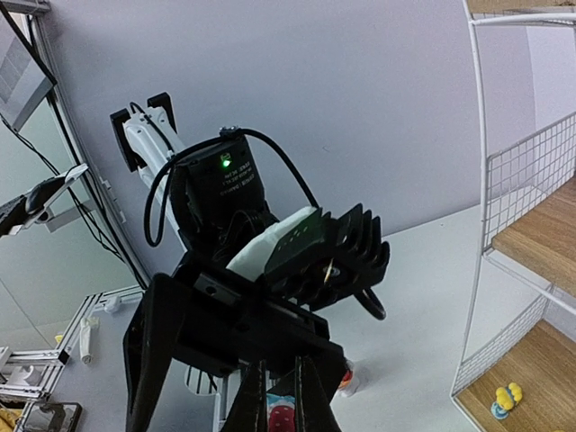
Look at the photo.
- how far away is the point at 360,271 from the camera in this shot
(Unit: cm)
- 12.5 centimeters.
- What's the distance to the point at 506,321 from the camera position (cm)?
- 37.0 centimeters.
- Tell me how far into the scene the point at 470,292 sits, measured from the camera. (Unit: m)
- 0.449 meters.
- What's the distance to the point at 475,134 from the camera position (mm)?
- 600 millimeters.
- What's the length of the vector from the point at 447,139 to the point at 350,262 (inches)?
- 24.3 inches.
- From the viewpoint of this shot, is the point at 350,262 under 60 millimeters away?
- No.
